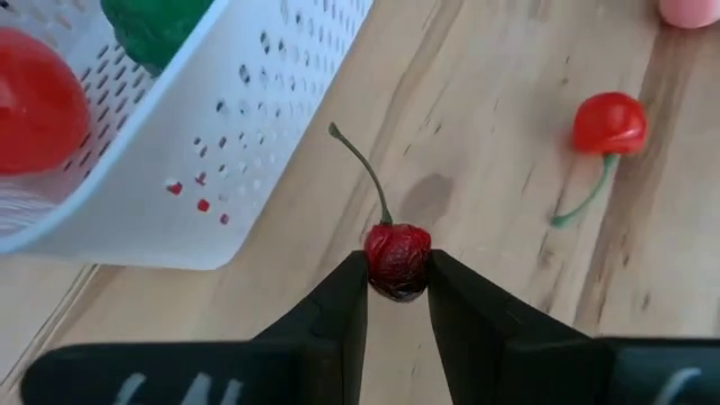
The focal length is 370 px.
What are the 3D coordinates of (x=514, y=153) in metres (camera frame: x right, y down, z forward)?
(0.065, -0.021, 0.156)

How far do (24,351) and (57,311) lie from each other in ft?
0.058

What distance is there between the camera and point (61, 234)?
6.4 centimetres

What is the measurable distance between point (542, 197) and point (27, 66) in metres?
0.202

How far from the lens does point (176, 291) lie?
0.485 feet

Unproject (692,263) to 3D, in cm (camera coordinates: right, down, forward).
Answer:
(12.5, 2.3, 13.7)

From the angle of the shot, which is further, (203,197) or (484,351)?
(203,197)

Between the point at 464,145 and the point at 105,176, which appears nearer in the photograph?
the point at 105,176

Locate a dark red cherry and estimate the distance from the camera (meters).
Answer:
[397, 259], 0.101 meters

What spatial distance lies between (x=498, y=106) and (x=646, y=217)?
0.074 m

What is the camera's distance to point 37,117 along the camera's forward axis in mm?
132

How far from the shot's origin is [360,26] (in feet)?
0.589

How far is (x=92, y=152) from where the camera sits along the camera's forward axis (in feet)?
0.532

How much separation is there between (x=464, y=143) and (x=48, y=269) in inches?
7.28

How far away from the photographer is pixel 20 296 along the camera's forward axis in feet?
0.491

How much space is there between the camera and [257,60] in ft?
0.319

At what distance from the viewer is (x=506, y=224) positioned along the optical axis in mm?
147

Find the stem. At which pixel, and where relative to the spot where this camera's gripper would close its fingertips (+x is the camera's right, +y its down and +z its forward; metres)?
(363, 163), offset (-0.010, -0.036, 0.051)

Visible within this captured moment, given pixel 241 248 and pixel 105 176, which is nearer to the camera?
pixel 105 176
